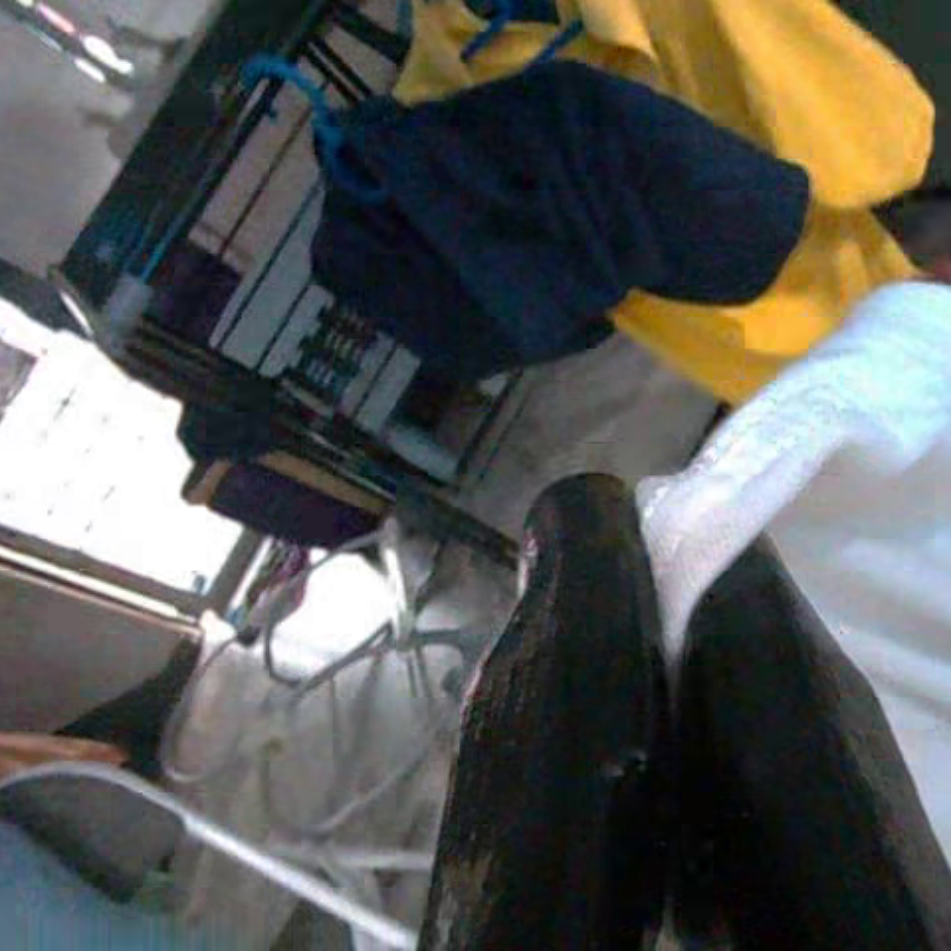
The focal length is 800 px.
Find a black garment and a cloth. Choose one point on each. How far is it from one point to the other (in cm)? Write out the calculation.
Black garment: at (553, 189), depth ≈ 62.3 cm
Cloth: at (787, 74), depth ≈ 60.8 cm
Difference across the image ≈ 19.8 cm
Depth difference = 62.3 - 60.8 = 1.5 cm
Straight-line distance = sqrt(difference across the image^2 + depth difference^2) = sqrt(19.8^2 + 1.5^2) = 19.9 cm
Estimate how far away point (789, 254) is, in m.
0.677
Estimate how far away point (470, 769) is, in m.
0.061
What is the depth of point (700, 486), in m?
0.076
